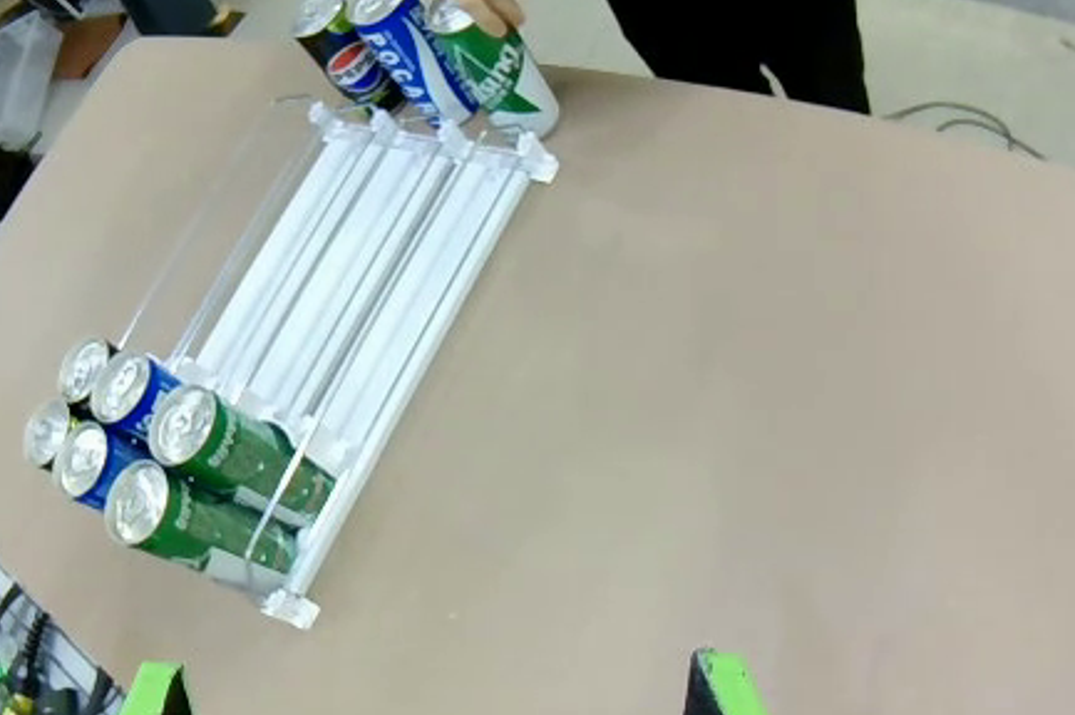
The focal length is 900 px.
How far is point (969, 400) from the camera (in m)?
0.46
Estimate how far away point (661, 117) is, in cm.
62.7
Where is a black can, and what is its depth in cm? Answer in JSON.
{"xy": [323, 28], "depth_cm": 67.2}
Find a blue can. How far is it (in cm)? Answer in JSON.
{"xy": [125, 395], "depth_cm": 54.8}
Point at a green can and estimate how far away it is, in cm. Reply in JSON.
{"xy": [207, 443], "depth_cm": 50.5}
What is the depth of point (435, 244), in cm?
66.6
